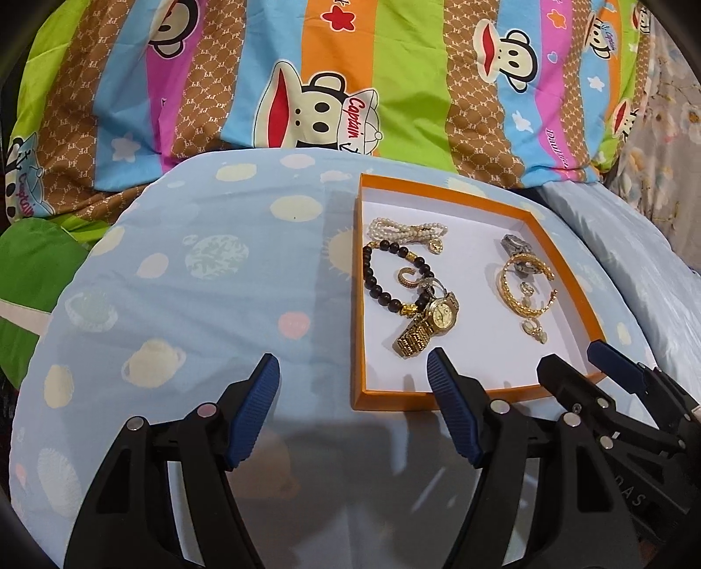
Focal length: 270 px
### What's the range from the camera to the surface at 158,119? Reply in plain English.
It's roughly 337 mm from the lens.

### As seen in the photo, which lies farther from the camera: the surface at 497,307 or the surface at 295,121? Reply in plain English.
It would be the surface at 295,121.

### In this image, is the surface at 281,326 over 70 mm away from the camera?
Yep

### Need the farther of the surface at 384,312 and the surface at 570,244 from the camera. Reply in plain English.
The more distant is the surface at 570,244.

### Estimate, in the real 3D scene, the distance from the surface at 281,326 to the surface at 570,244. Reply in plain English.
It comes to 423 mm.

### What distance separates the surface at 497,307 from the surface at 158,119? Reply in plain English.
The distance is about 594 mm.

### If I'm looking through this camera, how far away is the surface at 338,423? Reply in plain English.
124 mm.

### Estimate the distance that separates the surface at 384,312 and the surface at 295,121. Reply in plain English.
Somewhere around 354 mm.

